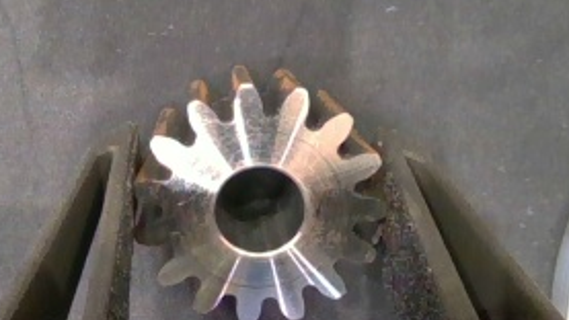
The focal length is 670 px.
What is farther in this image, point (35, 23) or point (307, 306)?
point (307, 306)

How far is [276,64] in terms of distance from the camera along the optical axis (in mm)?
132

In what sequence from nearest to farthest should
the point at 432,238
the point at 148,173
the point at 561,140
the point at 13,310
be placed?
the point at 13,310, the point at 432,238, the point at 148,173, the point at 561,140

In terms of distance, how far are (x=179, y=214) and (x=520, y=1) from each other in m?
0.08

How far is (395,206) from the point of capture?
4.40 inches

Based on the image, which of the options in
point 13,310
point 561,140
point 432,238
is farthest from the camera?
point 561,140

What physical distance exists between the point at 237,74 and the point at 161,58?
0.058 feet

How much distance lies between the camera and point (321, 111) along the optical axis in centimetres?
12.6

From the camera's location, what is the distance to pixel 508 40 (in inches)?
5.45

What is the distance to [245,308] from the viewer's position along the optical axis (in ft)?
0.41

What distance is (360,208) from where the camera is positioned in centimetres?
12.1

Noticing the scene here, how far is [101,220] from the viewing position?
0.10 metres

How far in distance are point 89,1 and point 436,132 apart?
0.07 meters

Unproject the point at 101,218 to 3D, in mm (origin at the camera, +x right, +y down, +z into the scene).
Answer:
(-29, 9, 104)

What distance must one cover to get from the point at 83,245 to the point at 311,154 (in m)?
0.04

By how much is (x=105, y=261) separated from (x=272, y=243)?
41 millimetres

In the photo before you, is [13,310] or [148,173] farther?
[148,173]

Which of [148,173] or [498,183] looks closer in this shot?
[148,173]

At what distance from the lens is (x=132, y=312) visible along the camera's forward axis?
0.14 metres

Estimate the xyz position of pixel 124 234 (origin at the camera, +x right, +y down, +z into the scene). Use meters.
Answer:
(-0.024, 0.011, 0.098)

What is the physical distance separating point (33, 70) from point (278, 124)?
0.05 meters

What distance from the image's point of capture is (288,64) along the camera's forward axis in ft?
0.43

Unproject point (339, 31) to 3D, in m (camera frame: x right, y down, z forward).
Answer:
(0.010, -0.025, 0.133)
